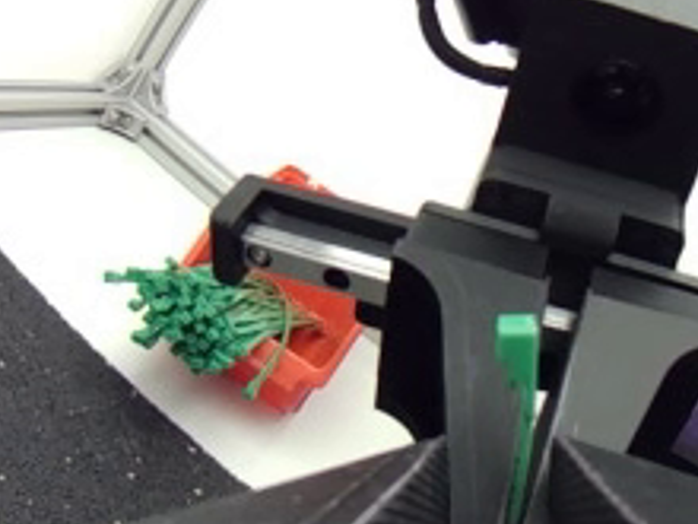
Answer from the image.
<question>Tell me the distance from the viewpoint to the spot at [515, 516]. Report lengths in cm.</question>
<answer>Around 11.0 cm</answer>
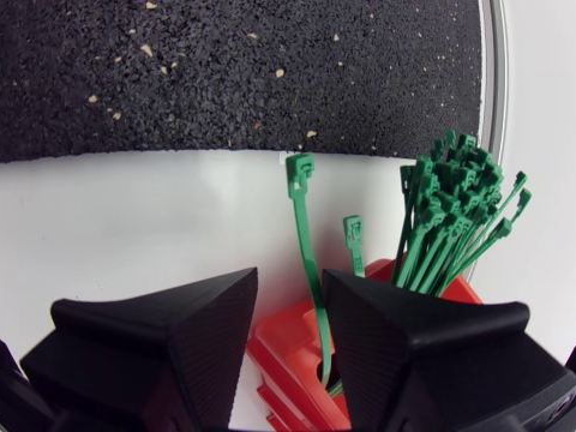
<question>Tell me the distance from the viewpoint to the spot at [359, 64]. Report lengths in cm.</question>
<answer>Around 14.7 cm</answer>
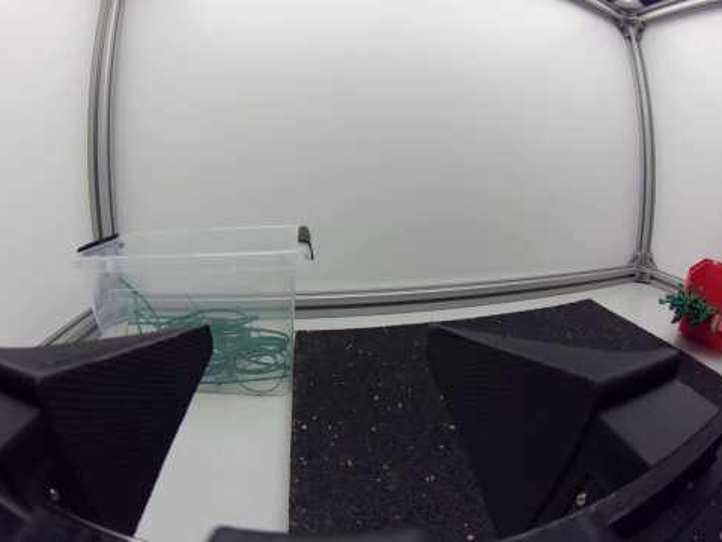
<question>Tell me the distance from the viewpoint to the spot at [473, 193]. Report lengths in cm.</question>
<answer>Around 65.0 cm</answer>
